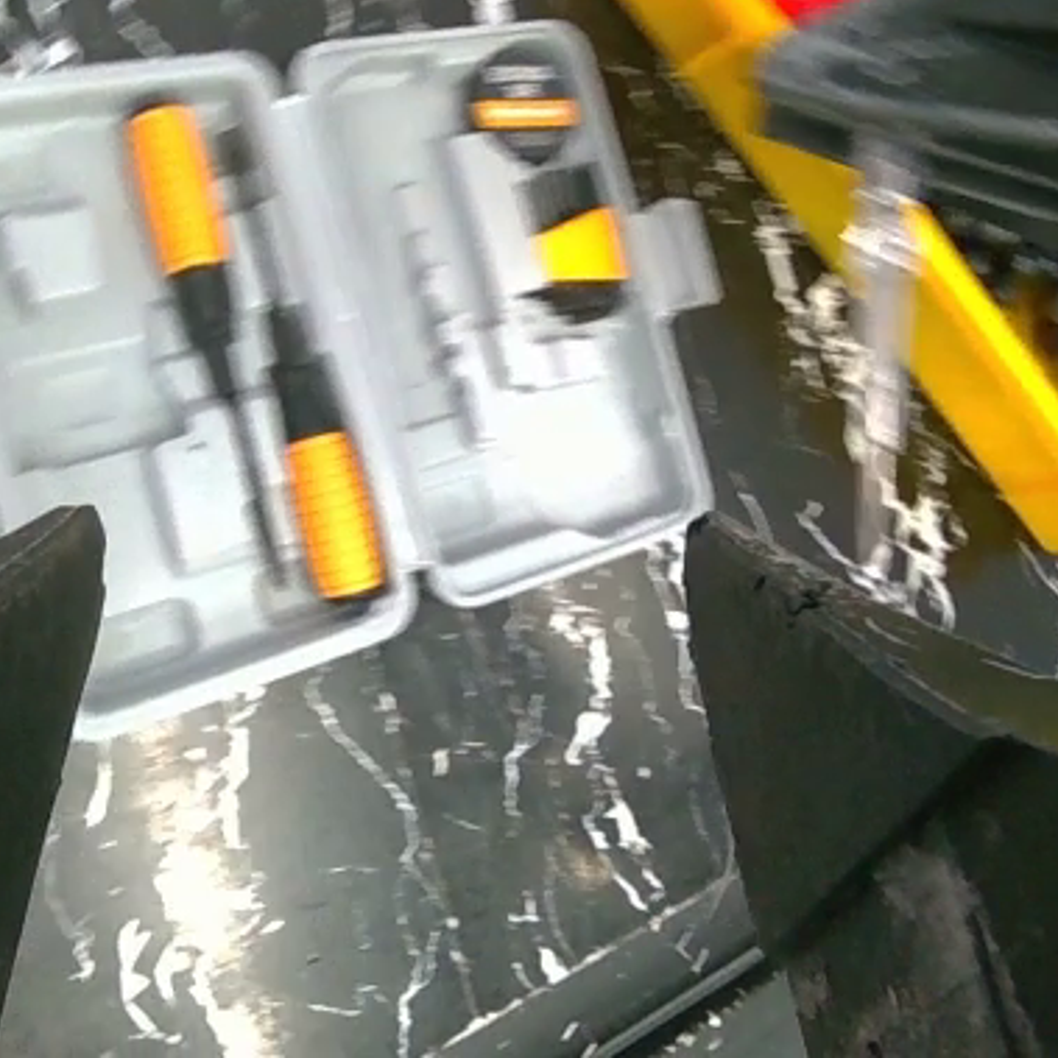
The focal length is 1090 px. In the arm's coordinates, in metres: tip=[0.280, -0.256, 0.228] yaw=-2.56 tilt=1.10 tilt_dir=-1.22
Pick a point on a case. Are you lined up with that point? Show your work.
Case: pixel (529, 459)
Spot straight below the gripper: (103, 568)
Gap right in the picture: about 0.150 m
Gap up in the picture: about 0.045 m
Picture right, in the arm's axes = (cos(yaw), sin(yaw)) = (cos(-2.56), sin(-2.56)) = (-0.836, -0.549)
Picture up, in the arm's axes = (-sin(yaw), cos(yaw)) = (0.549, -0.836)
Move = gap right * picture right + gap up * picture up = 0.150 * (-0.836, -0.549) + 0.045 * (0.549, -0.836) = (-0.101, -0.120) m
New position = tip + move = (0.280, -0.256) + (-0.101, -0.120) = (0.179, -0.376) m
Distance to move = sqrt((-0.101)^2 + (-0.120)^2) = 0.157 m
Lined up (within 0.02 m)? 0.157 >= 0.02, so no
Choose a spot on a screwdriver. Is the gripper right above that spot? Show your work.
Screwdriver: pixel (188, 227)
Spot straight below the gripper: (103, 568)
Gap right in the picture: about 0.015 m
Gap up in the picture: about 0.109 m
Picture right, in the arm's axes = (cos(yaw), sin(yaw)) = (cos(-2.56), sin(-2.56)) = (-0.836, -0.549)
Picture up, in the arm's axes = (-sin(yaw), cos(yaw)) = (0.549, -0.836)
Move = gap right * picture right + gap up * picture up = 0.015 * (-0.836, -0.549) + 0.109 * (0.549, -0.836) = (0.047, -0.099) m
New position = tip + move = (0.280, -0.256) + (0.047, -0.099) = (0.327, -0.355) m
Distance to move = sqrt(0.047^2 + (-0.099)^2) = 0.110 m
Lined up (within 0.02 m)? 0.110 >= 0.02, so no
